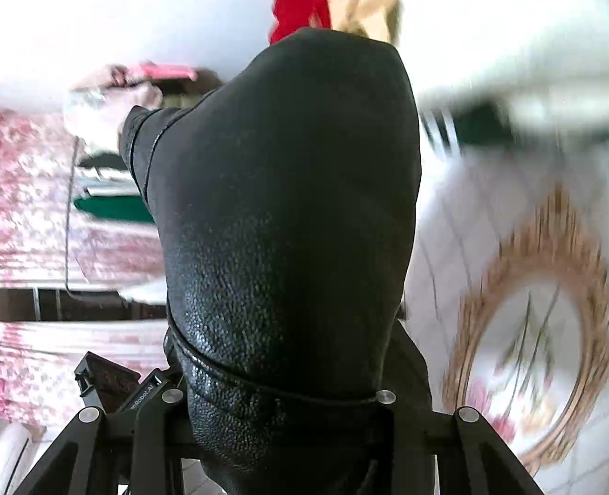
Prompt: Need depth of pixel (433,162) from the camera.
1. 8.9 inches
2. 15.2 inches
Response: 2

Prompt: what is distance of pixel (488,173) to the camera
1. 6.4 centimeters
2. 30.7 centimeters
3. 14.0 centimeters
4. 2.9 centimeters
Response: 2

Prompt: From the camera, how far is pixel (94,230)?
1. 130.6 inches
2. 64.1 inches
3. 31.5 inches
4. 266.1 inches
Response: 2

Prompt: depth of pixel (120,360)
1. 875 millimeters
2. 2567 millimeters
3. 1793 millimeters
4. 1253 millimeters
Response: 3

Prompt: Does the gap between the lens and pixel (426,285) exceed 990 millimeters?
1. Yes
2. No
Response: 2

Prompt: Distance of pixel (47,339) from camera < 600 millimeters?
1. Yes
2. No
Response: 2

